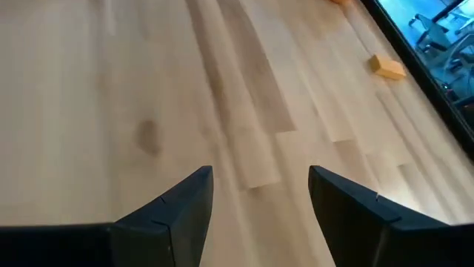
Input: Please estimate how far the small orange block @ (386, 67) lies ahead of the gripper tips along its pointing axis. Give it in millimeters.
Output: About 303 mm along the axis.
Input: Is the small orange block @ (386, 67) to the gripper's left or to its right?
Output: Pretty sure it's right.
